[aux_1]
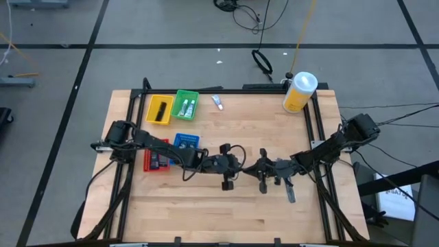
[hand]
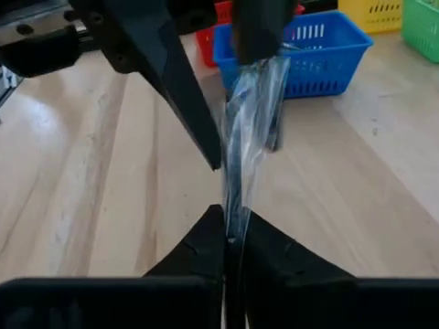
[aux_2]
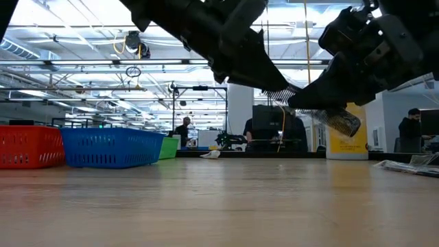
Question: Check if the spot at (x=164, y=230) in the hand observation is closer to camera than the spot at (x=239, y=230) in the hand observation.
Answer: No.

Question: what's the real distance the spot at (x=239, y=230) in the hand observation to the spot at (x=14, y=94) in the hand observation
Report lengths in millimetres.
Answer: About 478 mm.

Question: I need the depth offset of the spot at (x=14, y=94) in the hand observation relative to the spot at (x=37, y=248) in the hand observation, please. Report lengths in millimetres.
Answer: About 214 mm.

